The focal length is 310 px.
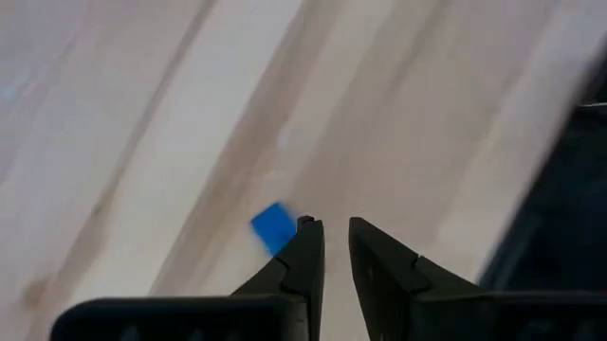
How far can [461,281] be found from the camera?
0.06 meters

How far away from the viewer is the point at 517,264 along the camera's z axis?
0.21m

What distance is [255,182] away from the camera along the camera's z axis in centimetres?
18.1

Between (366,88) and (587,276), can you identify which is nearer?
(366,88)

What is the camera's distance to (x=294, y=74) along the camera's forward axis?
179 millimetres

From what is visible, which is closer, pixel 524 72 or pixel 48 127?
pixel 48 127

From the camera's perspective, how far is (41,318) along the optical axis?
0.17 m

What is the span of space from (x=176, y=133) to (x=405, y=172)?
0.457ft

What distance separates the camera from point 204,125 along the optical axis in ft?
0.57

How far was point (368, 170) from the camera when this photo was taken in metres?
0.19

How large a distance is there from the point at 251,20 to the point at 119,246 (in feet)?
0.49

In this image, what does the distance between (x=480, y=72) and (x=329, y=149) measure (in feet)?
0.36

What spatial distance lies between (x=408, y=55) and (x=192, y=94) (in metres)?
0.13

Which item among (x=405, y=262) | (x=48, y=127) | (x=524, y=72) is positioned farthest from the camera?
(x=524, y=72)

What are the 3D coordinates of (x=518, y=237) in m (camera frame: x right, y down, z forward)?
(0.144, 0.043, 0.207)

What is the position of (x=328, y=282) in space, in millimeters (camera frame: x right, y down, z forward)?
(14, 69, 193)

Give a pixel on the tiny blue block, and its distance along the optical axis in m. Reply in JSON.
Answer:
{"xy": [273, 227], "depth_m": 0.177}

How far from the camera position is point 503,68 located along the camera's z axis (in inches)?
7.81
